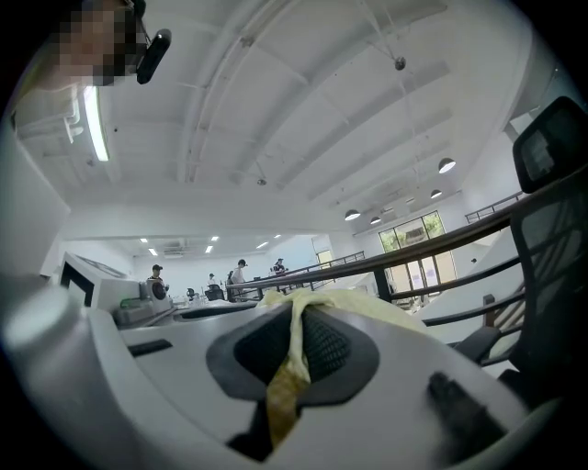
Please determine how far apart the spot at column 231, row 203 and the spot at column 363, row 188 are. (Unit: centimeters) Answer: 467.5
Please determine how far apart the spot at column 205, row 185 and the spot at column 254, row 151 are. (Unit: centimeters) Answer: 147.4
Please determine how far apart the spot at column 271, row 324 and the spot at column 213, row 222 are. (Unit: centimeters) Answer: 345.7
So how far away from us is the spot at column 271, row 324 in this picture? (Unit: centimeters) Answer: 7.7
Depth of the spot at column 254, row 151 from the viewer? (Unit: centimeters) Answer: 271.5
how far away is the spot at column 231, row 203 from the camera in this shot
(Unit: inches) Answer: 131.3
